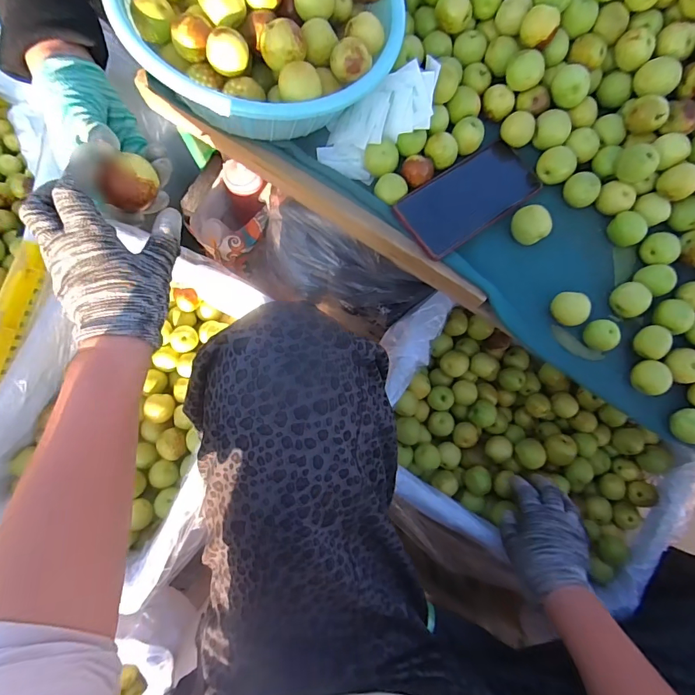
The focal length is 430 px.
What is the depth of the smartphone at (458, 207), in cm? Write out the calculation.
Opposite edges: (411, 235), (522, 159)
Physical size parallel to the image plane ≈ 14.6 cm
Apparent size = √((522 - 411)² + (235 - 159)²) = 135 px
Distance = focal length · physical size / apparent size = 430 · 14.6 / 135 = 46.5 cm
